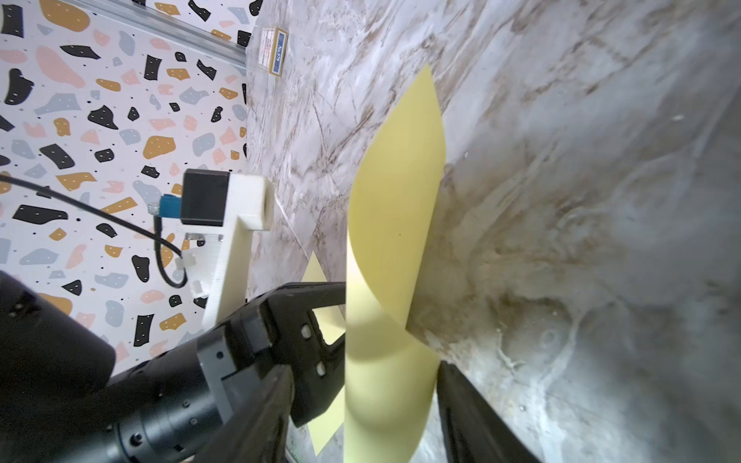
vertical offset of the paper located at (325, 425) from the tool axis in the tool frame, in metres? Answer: Move the gripper 0.195 metres down.
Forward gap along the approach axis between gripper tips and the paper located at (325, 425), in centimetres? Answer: Approximately 9.0 centimetres.
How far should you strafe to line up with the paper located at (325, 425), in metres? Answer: Something like 0.042 metres left.
